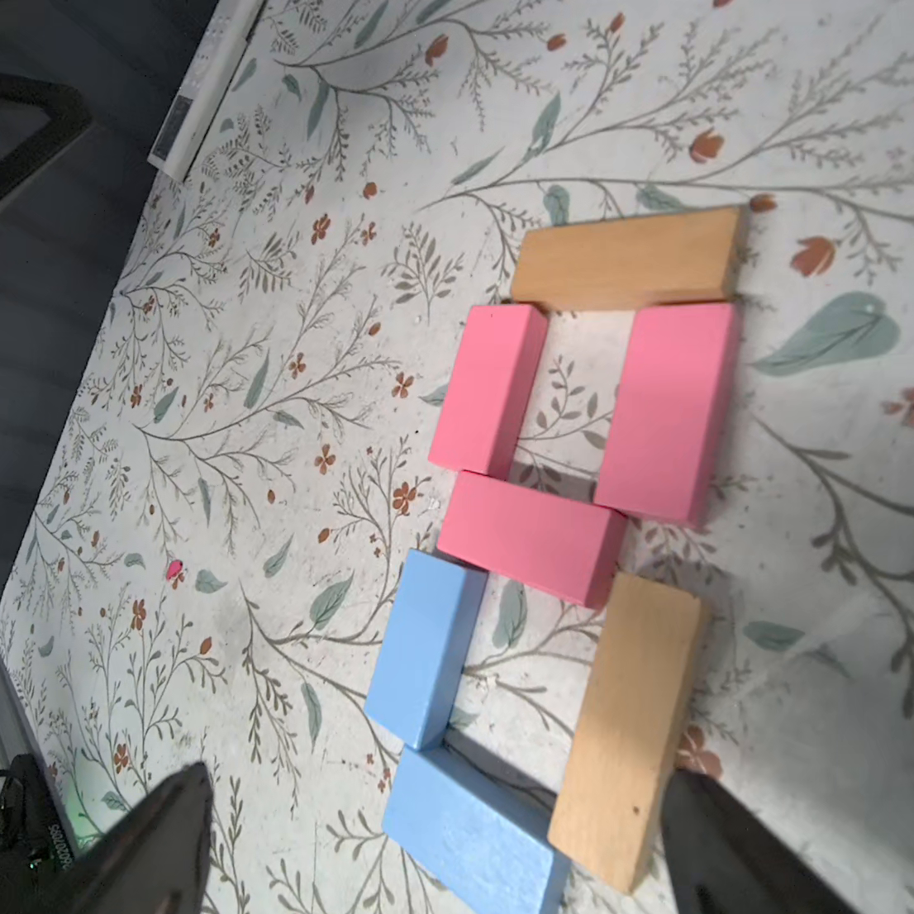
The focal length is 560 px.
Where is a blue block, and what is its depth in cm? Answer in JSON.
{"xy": [459, 821], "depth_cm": 17.6}
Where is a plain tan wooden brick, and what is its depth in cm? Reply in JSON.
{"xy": [641, 676], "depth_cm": 15.3}
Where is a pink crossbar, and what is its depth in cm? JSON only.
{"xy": [674, 394], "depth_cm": 16.3}
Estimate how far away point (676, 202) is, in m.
0.192
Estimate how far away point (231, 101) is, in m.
0.438
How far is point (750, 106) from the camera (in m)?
0.183
